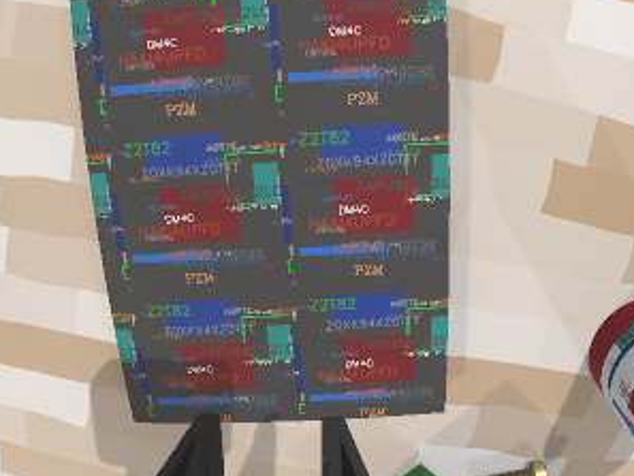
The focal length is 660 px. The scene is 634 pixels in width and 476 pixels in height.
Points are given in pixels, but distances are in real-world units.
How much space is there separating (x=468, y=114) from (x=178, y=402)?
0.15 m

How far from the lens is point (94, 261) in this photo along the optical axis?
0.23m

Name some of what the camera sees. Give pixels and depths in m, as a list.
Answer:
- book (272, 165): 0.213 m

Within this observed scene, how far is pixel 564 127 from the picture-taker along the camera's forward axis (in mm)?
218

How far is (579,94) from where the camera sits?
0.21 m

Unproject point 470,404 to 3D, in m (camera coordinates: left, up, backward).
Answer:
(-0.061, -0.067, -0.255)

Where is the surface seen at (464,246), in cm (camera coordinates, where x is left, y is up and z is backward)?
(-5.3, -0.3, -23.3)

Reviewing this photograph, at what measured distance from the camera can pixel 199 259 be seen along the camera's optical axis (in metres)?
0.22

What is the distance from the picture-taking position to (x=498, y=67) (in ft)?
0.69

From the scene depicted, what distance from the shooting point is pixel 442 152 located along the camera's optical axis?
0.21m

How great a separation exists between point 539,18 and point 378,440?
0.17 meters

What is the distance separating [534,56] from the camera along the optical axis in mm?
210

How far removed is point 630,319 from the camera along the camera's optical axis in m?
0.23
